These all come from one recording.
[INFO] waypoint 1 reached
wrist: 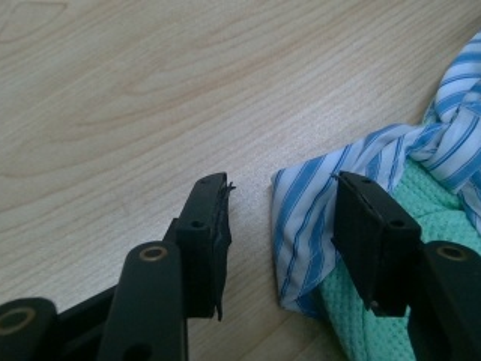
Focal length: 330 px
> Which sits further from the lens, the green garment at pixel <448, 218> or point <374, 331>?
green garment at pixel <448, 218>
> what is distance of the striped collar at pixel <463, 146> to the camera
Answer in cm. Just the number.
10.2
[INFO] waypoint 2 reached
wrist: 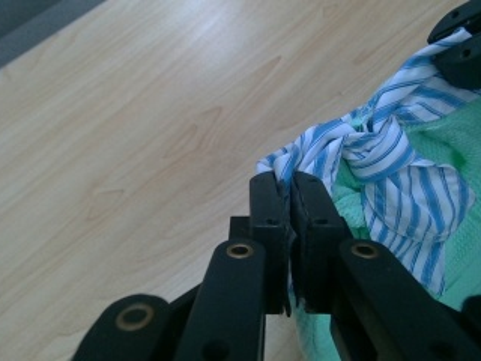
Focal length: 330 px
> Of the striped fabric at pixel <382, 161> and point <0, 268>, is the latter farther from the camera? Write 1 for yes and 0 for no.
1
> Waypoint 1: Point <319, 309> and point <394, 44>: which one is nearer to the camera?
point <319, 309>
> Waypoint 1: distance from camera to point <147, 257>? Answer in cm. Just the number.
6.7
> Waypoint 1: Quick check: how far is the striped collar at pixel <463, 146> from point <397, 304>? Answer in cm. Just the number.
6.3
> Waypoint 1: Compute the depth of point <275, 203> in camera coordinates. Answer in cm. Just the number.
10.0
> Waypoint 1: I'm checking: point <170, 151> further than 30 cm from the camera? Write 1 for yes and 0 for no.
0
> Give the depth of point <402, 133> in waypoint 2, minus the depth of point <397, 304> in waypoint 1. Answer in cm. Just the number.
4.1
